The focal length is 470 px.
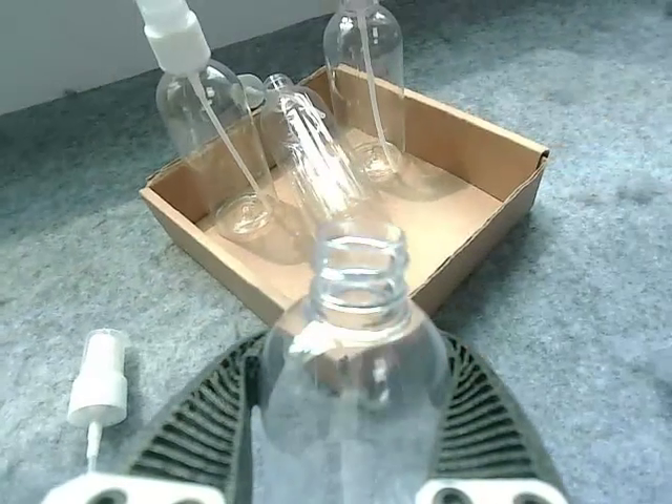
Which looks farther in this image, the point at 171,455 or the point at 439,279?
the point at 439,279

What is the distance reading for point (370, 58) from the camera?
9.43 inches

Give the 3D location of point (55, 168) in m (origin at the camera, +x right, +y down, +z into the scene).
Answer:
(-0.211, -0.060, 0.342)

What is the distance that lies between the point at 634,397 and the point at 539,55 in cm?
27.8

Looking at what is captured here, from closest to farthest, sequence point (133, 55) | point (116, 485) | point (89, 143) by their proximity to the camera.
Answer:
point (116, 485)
point (89, 143)
point (133, 55)

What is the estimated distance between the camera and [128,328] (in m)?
0.25

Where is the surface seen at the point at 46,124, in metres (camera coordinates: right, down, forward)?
(-0.243, -0.103, 0.381)

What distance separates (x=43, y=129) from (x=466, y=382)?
0.40 metres

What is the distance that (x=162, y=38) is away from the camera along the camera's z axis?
0.19m

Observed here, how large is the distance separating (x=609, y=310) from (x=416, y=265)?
3.68 inches

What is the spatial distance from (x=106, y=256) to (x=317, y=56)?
0.789ft

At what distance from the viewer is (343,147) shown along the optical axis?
0.26m

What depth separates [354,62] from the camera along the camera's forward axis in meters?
0.24

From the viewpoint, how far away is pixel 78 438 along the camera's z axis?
21.1cm

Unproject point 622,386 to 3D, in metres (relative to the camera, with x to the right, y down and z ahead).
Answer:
(0.116, 0.057, 0.201)

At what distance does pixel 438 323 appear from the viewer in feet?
0.75

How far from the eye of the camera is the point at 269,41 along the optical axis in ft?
1.41

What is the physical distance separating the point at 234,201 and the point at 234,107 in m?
0.06

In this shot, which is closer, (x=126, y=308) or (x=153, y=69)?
(x=126, y=308)

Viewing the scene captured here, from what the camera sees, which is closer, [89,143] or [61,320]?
[61,320]

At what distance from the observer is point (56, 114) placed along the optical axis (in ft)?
1.27

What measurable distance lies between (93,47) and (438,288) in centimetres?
35.9

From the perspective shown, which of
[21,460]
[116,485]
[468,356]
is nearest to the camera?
[116,485]
